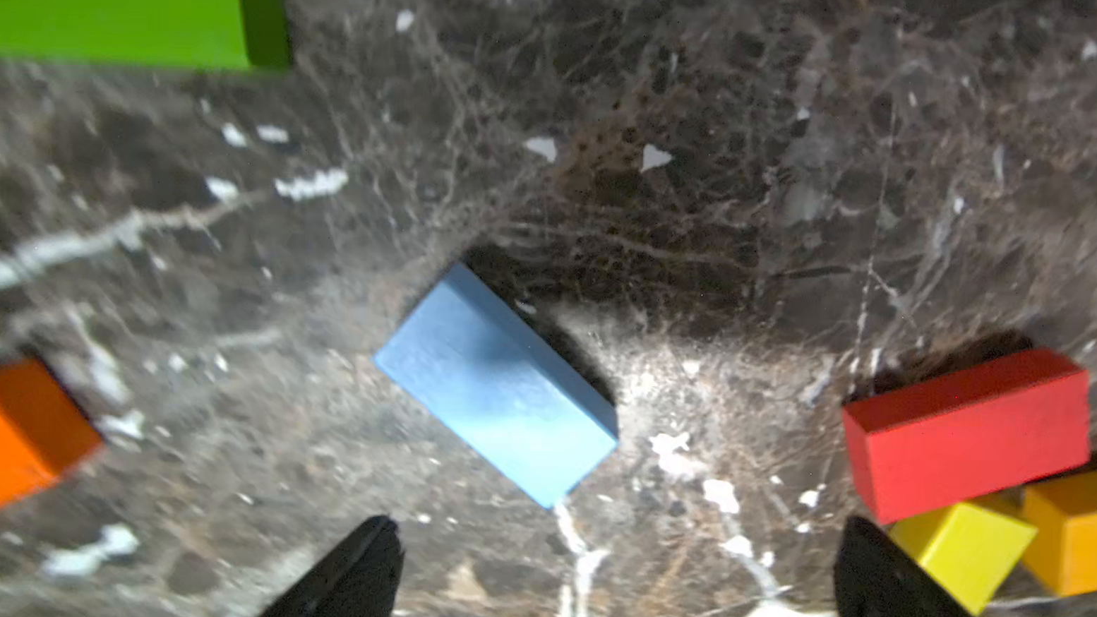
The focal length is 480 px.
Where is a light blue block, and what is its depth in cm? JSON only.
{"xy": [467, 358], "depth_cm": 11.7}
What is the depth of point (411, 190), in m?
0.12
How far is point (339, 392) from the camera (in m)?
0.14
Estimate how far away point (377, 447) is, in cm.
14.0
